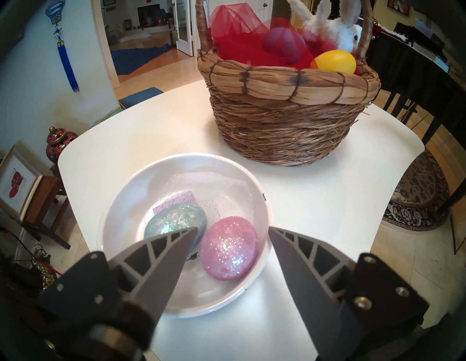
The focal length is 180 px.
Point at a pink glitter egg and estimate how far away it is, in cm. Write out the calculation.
Pixel: (228, 243)
Edges: (227, 217), (229, 279)
Size in pixels = sqrt((229 - 227)^2 + (279 - 217)^2) = 62 px
Actual size ≈ 4.3 cm
Distance = focal length * actual size / size in pixels = 180 * 4.3 / 62 = 12.5 cm
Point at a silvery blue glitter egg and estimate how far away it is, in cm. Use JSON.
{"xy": [180, 216], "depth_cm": 13.3}
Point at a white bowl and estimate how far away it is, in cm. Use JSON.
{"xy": [222, 186], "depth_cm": 18.3}
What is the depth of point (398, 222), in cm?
104.6
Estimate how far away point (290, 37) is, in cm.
16.7
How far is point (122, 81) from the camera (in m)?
2.293
